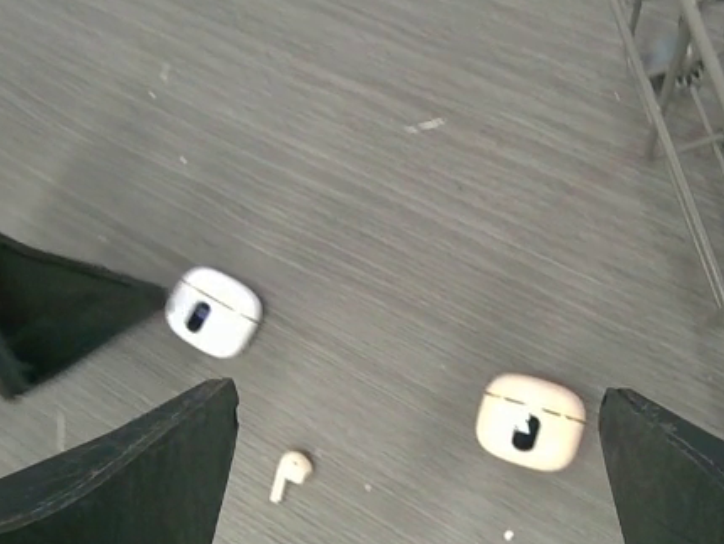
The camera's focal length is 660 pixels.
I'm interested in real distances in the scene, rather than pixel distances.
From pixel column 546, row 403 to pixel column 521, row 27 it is 22.7 centimetres.
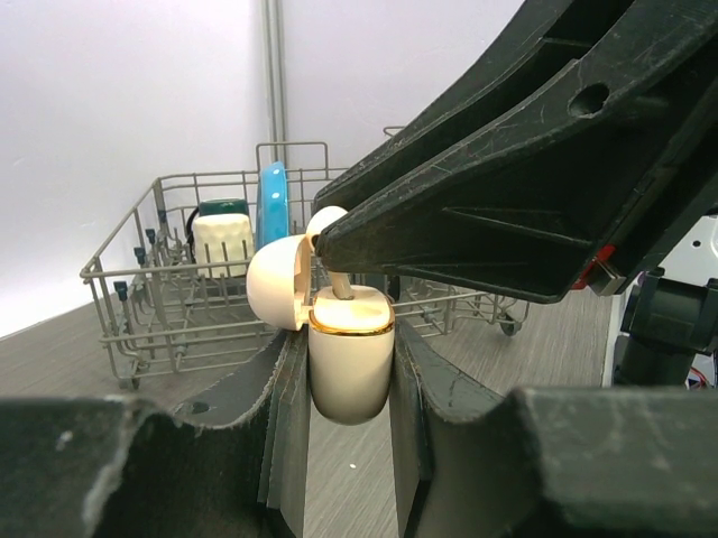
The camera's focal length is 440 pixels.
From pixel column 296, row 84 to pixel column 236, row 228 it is 43.9 centimetres.
